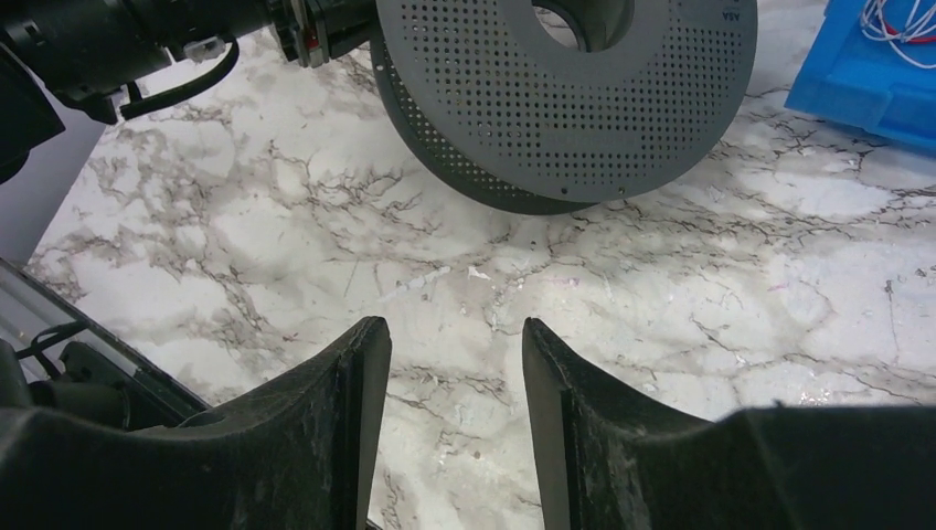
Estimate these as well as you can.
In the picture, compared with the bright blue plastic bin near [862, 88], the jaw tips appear lower.
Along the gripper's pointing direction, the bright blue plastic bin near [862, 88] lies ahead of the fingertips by 0.132 meters.
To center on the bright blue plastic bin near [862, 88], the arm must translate right.
